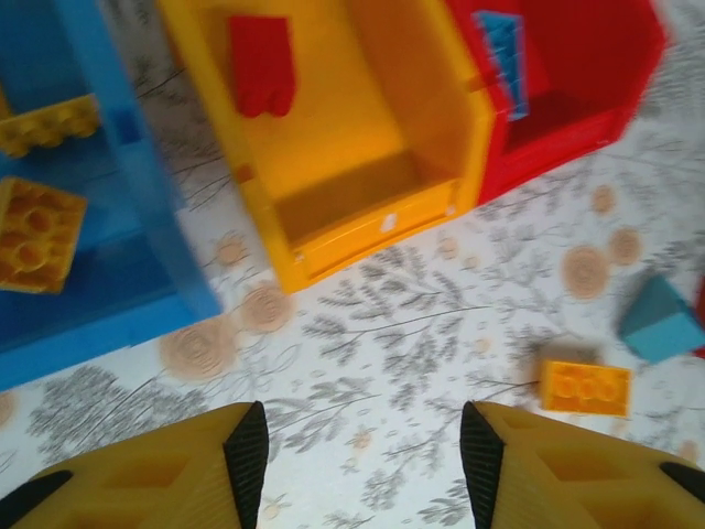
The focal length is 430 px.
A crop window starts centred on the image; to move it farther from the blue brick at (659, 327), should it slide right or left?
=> left
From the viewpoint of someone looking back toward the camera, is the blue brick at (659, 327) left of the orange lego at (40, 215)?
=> yes
